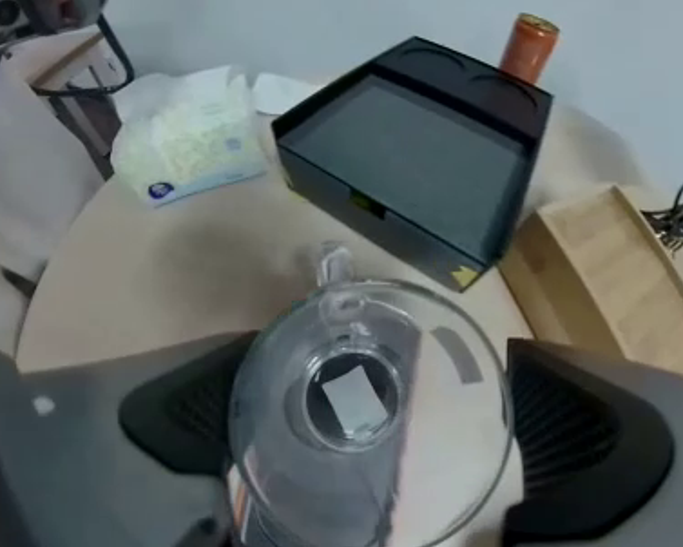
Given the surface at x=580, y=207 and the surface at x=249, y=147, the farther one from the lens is the surface at x=249, y=147.
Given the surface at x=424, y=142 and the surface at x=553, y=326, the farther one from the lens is the surface at x=424, y=142.
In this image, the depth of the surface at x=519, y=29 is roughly 19 centimeters.
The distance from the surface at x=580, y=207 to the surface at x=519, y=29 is 23 centimeters.
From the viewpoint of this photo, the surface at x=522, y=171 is 19 centimeters away.
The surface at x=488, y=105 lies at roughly 21 centimeters from the camera.
